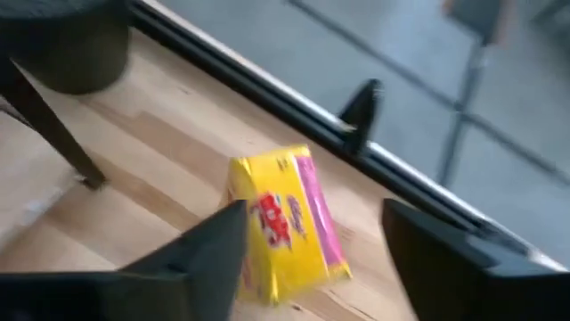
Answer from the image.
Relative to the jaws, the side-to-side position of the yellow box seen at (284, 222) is 0.5 inches left.
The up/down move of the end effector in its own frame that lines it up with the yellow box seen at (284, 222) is 0.6 inches down.
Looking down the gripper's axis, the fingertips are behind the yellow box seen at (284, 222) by 0.6 inches.
